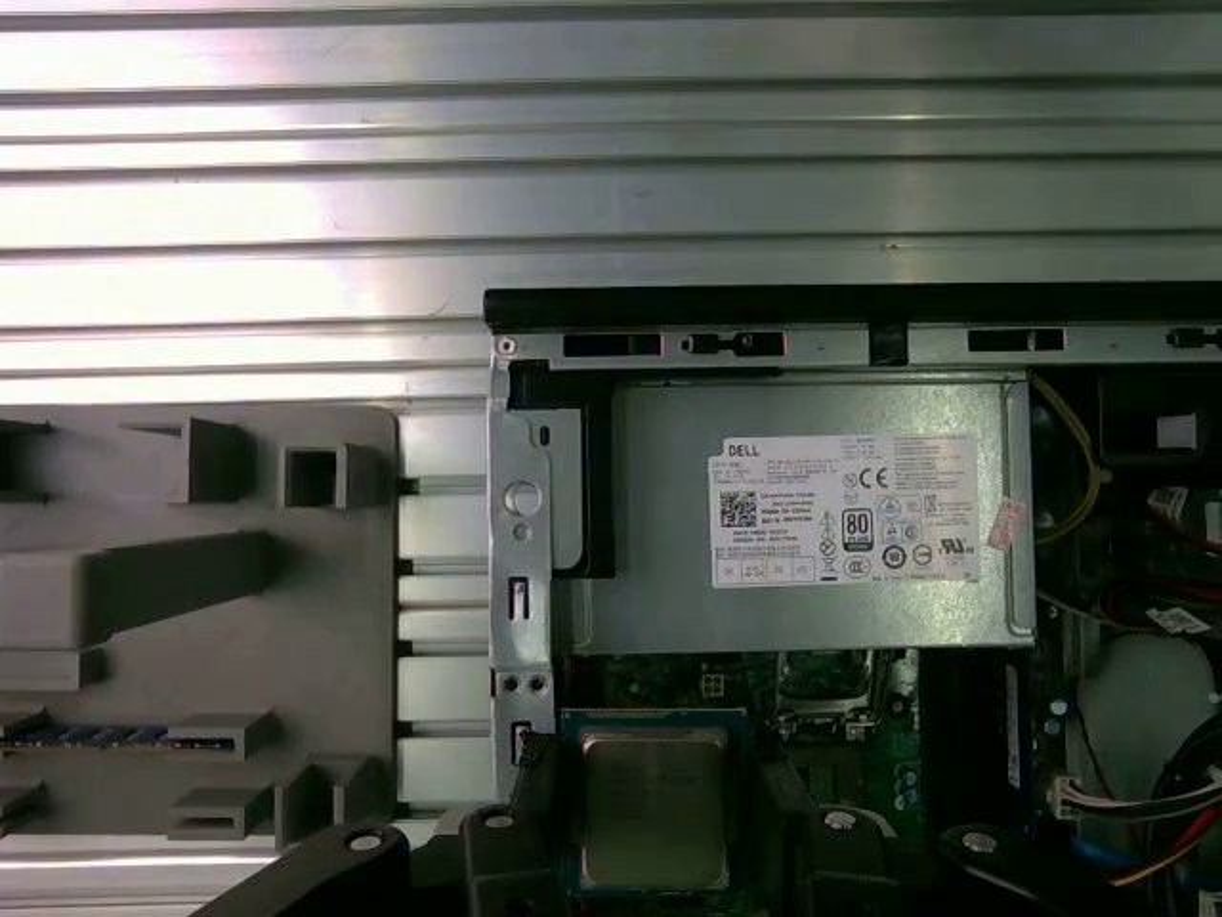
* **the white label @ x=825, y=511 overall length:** 7.6 centimetres
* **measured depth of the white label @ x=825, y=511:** 21.6 centimetres
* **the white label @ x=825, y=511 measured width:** 4.2 centimetres
